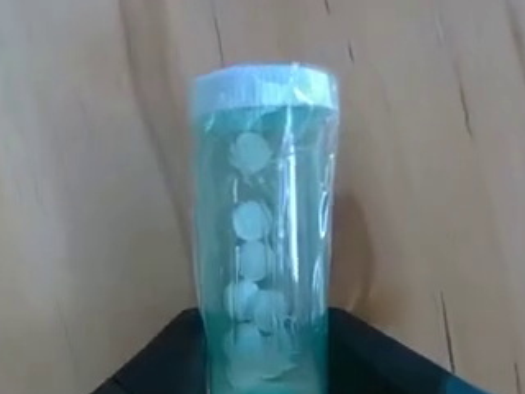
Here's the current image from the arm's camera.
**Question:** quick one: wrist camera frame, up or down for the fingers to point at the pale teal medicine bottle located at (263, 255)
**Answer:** Up

